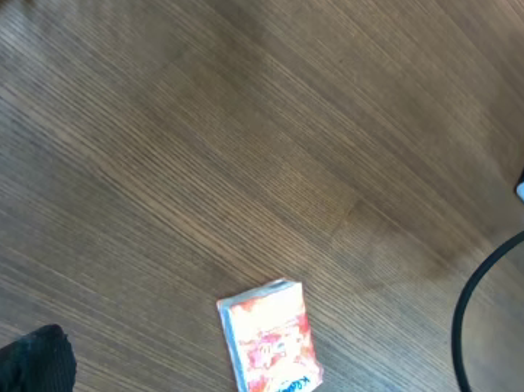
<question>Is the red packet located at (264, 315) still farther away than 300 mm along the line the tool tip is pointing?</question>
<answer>Nope</answer>
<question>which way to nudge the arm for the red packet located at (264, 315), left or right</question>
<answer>Confirmed: left.</answer>
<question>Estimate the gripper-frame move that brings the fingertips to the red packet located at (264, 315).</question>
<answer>Shift 28 mm left, 130 mm down and 156 mm forward.</answer>
